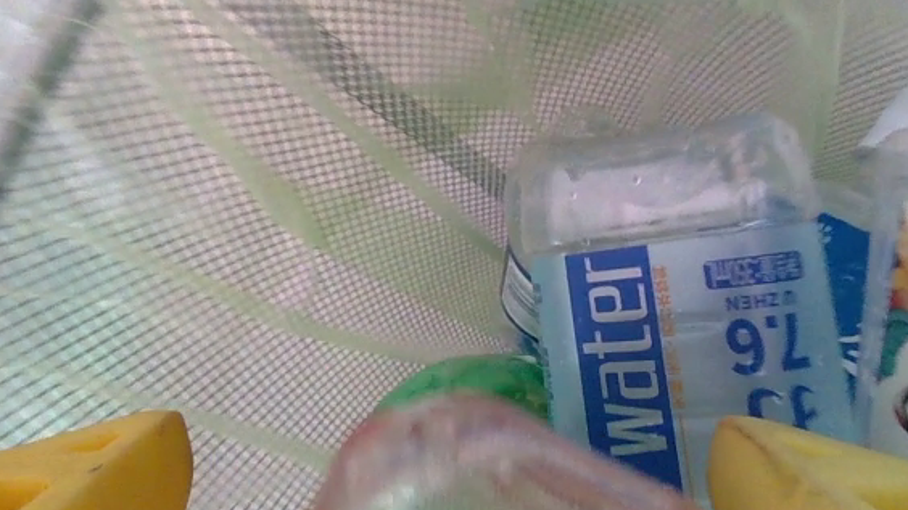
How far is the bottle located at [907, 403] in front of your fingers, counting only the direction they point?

Approximately 2.1 cm.

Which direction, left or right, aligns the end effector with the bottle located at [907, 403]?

Right.

